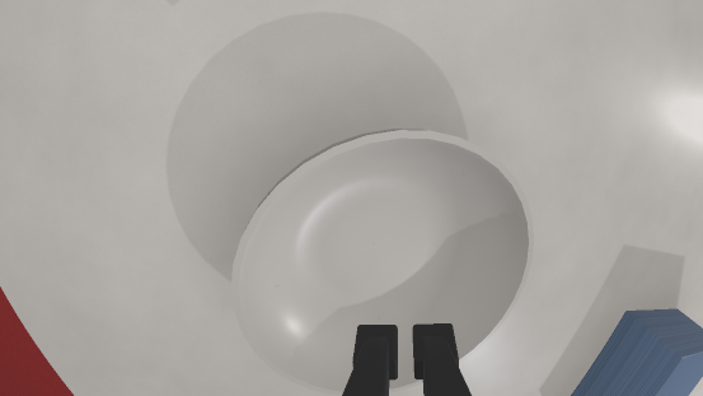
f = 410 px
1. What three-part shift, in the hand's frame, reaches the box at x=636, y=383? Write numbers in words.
right by one hundred ninety-two millimetres / down by one hundred sixty-nine millimetres / forward by one hundred nineteen millimetres
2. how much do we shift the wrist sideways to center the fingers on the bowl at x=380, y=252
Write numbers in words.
left by eleven millimetres
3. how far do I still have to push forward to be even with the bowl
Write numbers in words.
eighty-five millimetres
